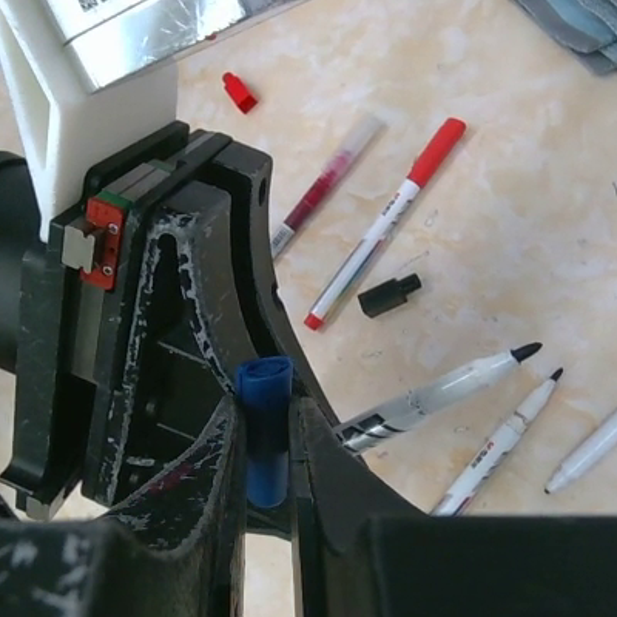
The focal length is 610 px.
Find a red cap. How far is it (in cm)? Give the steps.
Position in the image: (449, 134)
Endpoints: (414, 183), (459, 120)
Apparent span = √((459 - 414)² + (183 - 120)²) = 77 px
Physical span ≈ 4.2 cm
Distance = focal length × physical span / apparent span = 610 × 4.2 / 77 = 33.3 cm
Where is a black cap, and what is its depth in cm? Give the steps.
Position in the image: (380, 300)
Endpoints: (363, 308), (420, 279)
Apparent span = √((420 - 363)² + (308 - 279)²) = 64 px
Physical span ≈ 3.3 cm
Distance = focal length × physical span / apparent span = 610 × 3.3 / 64 = 31.5 cm
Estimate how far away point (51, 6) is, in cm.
10.1
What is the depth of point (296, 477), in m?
0.097
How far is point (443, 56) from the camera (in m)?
0.358
